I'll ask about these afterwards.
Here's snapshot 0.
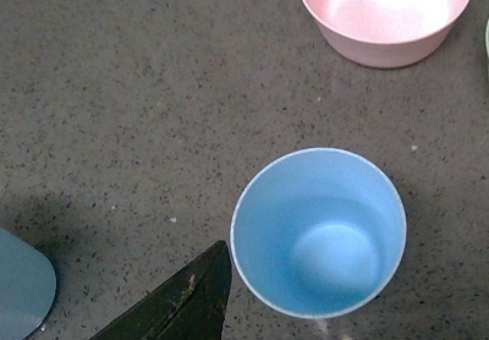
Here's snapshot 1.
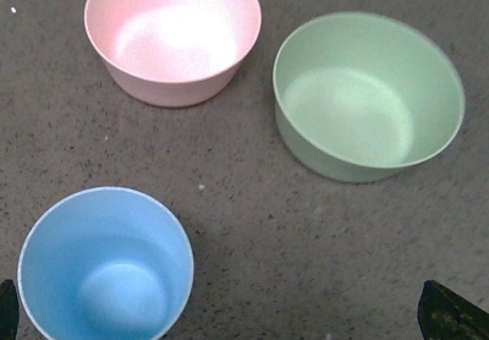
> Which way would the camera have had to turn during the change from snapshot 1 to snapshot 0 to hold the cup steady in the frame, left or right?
right
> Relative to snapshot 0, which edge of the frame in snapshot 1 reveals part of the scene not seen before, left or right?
right
